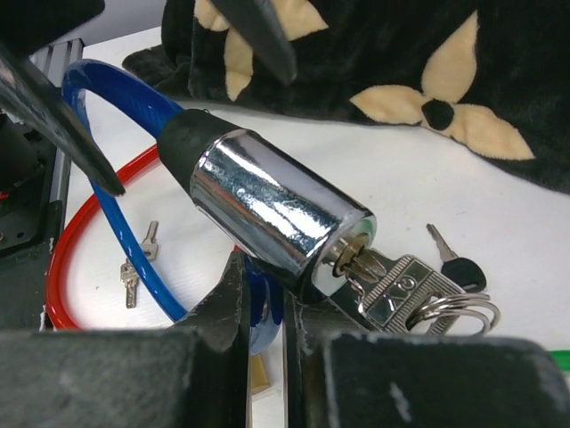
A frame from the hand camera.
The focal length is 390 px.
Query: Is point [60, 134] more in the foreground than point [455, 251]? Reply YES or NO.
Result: YES.
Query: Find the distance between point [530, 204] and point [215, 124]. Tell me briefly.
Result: Close to 295 mm.
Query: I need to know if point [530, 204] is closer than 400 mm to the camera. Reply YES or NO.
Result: YES.
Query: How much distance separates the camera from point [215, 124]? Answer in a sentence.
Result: I'd estimate 98 mm.
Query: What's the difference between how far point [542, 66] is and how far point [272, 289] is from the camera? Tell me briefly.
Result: 164 mm more distance.
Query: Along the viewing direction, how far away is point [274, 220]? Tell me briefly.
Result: Roughly 84 mm from the viewpoint.
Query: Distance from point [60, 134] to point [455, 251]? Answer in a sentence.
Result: It's about 265 mm.
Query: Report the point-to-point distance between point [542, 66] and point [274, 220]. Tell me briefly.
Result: About 277 mm.
